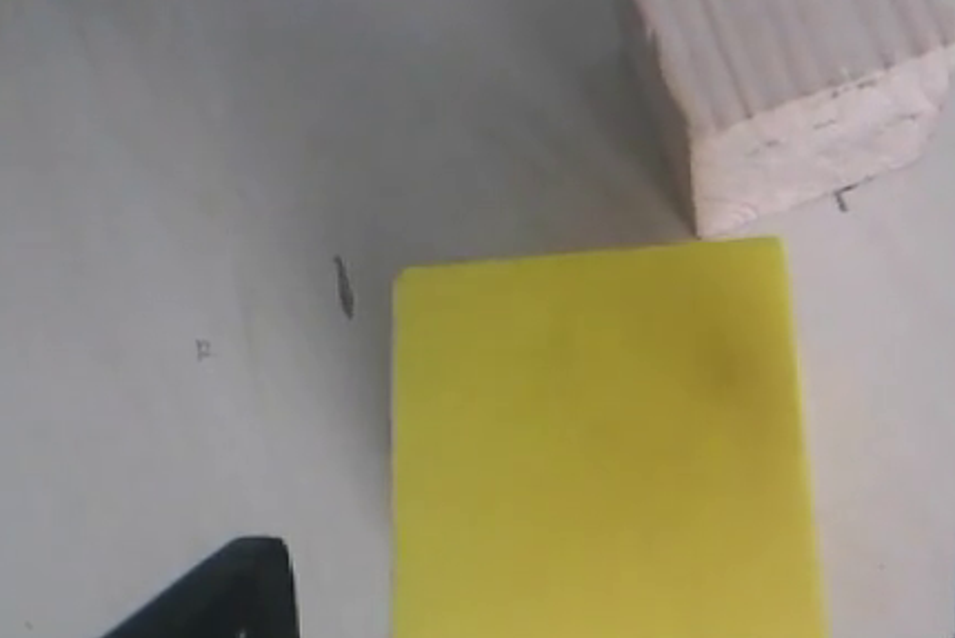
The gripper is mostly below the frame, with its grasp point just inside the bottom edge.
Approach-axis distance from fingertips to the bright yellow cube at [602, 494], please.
0.034 m
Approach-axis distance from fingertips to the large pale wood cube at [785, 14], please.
0.092 m
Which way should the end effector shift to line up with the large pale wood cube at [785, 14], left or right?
Right
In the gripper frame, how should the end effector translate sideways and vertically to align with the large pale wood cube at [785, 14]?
Right by 0.028 m, then up by 0.054 m
